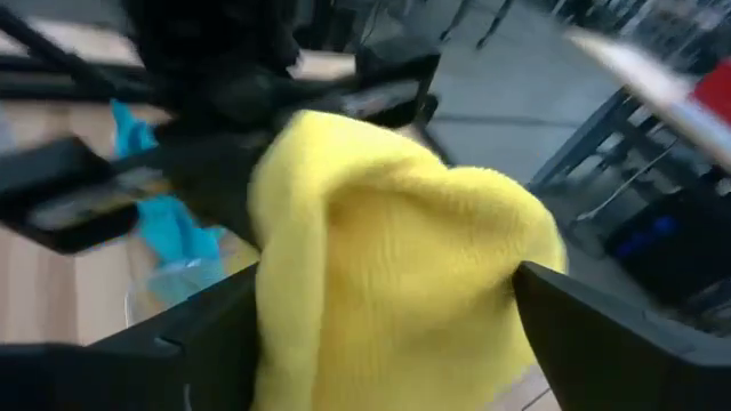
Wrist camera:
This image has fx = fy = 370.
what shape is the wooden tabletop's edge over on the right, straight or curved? it looks like a straight edge.
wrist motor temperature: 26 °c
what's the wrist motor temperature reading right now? the wrist motor is reading 26 °c.
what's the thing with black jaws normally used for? gripping and picking things up
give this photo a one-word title cloth
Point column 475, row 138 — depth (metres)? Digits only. 2.47
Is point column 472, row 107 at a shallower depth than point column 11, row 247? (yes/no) No
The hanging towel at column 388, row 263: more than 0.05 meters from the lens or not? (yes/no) Yes
